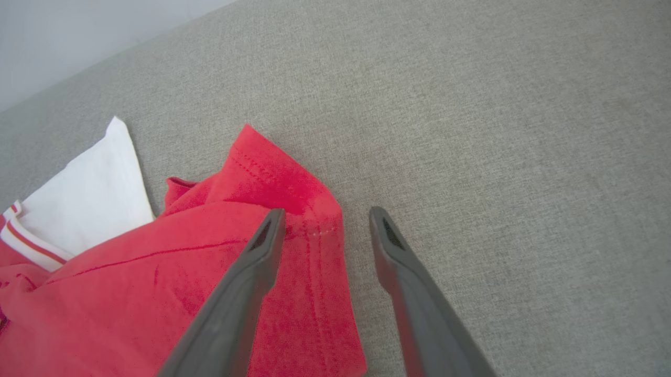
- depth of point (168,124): 0.21 meters
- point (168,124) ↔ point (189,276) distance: 0.15 meters
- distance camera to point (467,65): 0.17 meters
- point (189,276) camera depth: 0.12 meters
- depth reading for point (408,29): 0.19 meters
